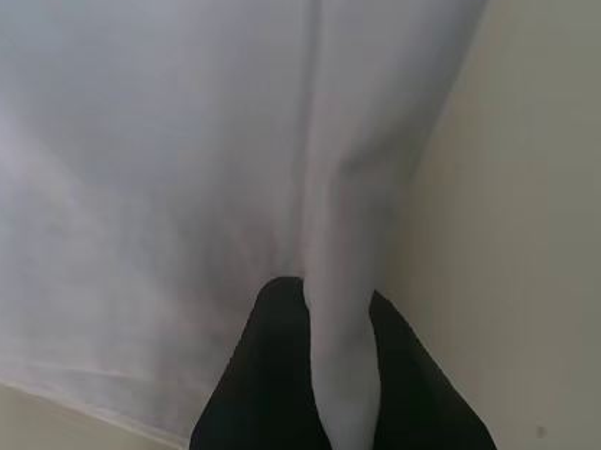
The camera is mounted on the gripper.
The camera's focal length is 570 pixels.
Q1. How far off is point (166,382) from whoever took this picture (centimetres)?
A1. 9.7 cm

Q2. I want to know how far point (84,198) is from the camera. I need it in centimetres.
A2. 10.1 cm

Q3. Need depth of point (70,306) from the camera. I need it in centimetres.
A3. 10.0 cm

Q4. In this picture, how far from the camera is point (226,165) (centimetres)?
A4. 9.7 cm

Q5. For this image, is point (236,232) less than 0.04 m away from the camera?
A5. No

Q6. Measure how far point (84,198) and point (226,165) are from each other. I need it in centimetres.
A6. 2.7 cm

